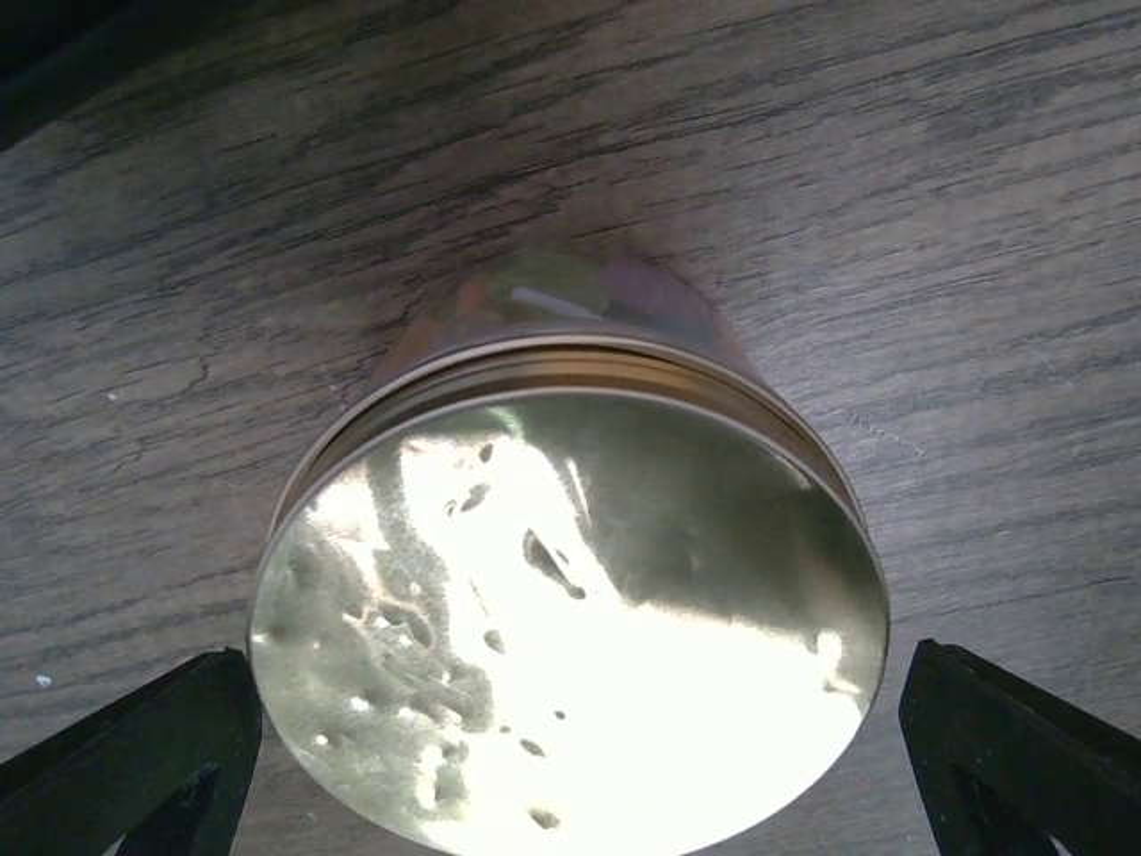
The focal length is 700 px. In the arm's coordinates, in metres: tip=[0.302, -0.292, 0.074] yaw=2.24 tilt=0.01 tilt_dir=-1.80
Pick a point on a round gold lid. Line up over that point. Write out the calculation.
Round gold lid: at (564, 619)
Going straight down, the gripper lands at: (582, 688)
Error right in the image: about -0.002 m
Error up in the image: about 0.015 m
Image right, in the arm's axes = (cos(yaw), sin(yaw)) = (cos(2.24), sin(2.24)) = (-0.620, 0.784)
Image up, in the arm's axes = (-sin(yaw), cos(yaw)) = (-0.784, -0.620)
Move = error right * image right + error up * image up = -0.002 * (-0.620, 0.784) + 0.015 * (-0.784, -0.620) = (-0.011, -0.011) m
New position = tip + move = (0.302, -0.292) + (-0.011, -0.011) = (0.291, -0.303) m
Length of the move = sqrt((-0.011)^2 + (-0.011)^2) = 0.016 m
Already lined up (within 0.02 m)? 0.016 < 0.02, so yes
